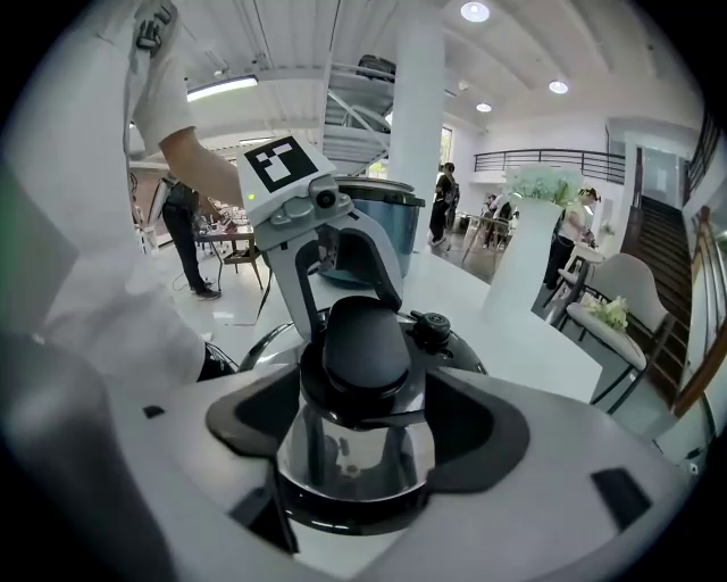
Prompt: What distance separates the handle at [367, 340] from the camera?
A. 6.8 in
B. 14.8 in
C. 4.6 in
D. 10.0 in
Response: C

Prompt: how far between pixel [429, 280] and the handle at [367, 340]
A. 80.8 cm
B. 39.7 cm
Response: B

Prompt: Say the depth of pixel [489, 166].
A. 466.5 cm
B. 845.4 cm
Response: A

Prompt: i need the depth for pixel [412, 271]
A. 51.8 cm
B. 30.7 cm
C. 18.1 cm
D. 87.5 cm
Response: A

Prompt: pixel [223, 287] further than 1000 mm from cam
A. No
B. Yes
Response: B

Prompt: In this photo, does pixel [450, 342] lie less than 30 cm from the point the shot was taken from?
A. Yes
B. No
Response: A

